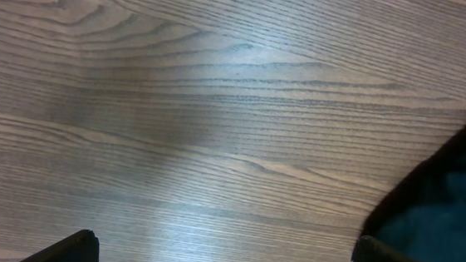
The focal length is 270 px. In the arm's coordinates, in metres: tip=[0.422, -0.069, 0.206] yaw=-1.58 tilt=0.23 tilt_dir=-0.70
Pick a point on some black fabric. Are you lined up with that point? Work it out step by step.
Black fabric: pixel (430, 220)
Spot straight below the gripper: (199, 127)
Error right in the picture: about 0.288 m
Error up in the picture: about -0.117 m
Picture right, in the arm's axes = (cos(yaw), sin(yaw)) = (cos(-1.58), sin(-1.58)) = (-0.009, -1.000)
Picture up, in the arm's axes = (-sin(yaw), cos(yaw)) = (1.000, -0.009)
Move = error right * picture right + error up * picture up = 0.288 * (-0.009, -1.000) + (-0.117) * (1.000, -0.009) = (-0.120, -0.287) m
Goal = tip + move = (0.422, -0.069) + (-0.120, -0.287) = (0.302, -0.356) m
Length of the move = sqrt((-0.120)^2 + (-0.287)^2) = 0.311 m
Lined up (within 0.02 m)? 0.311 >= 0.02, so no
